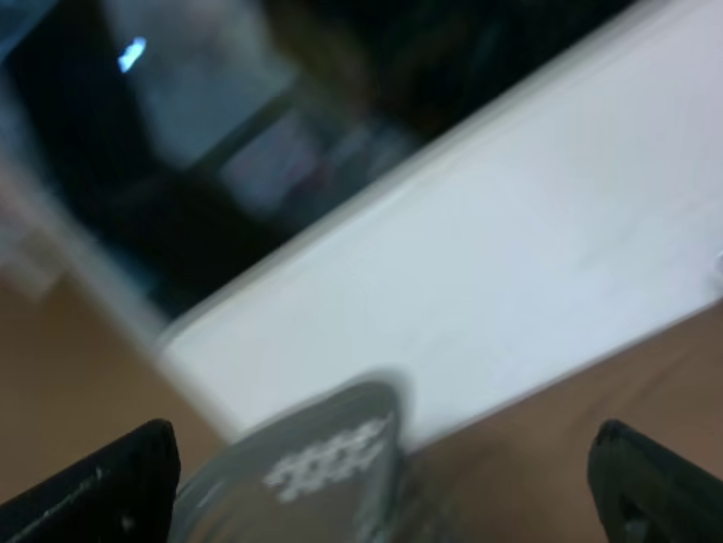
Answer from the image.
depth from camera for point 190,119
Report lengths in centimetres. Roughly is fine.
66 cm
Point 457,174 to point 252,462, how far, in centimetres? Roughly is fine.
41 cm
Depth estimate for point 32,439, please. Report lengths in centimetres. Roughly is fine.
57 cm
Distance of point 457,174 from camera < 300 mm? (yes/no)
no
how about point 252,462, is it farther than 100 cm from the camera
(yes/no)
no
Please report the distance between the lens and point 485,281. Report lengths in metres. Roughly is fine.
0.66 m
